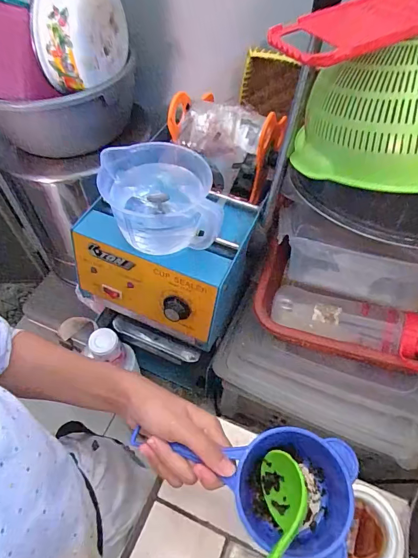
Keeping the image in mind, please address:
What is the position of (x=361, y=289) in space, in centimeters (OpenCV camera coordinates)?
(18.8, 1.3, 44.6)

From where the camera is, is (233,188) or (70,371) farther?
(233,188)

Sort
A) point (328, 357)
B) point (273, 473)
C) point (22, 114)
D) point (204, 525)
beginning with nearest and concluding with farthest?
point (273, 473)
point (204, 525)
point (328, 357)
point (22, 114)

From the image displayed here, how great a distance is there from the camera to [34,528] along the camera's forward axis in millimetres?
246

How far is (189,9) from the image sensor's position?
0.60m

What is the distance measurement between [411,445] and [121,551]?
1.196 ft

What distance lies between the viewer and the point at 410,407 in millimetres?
462

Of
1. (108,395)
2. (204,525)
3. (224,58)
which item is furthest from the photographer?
(224,58)

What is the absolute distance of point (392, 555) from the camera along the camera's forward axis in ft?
1.03

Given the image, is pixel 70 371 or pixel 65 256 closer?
pixel 70 371

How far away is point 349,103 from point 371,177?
0.07 meters

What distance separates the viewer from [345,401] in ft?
1.60

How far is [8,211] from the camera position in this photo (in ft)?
4.17

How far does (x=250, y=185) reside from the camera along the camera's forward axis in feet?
1.79

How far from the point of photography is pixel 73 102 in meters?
0.57

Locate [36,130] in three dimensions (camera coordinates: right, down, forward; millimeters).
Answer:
(-292, -250, 609)

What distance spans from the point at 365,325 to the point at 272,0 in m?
0.52

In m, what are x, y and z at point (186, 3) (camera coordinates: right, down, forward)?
(-0.036, -0.441, 0.578)

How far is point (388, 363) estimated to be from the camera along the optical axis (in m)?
0.43

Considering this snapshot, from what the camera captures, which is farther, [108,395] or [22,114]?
[22,114]

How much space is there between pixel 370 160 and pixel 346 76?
0.267ft

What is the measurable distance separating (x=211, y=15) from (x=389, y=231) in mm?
488

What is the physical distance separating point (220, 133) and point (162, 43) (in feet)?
1.29
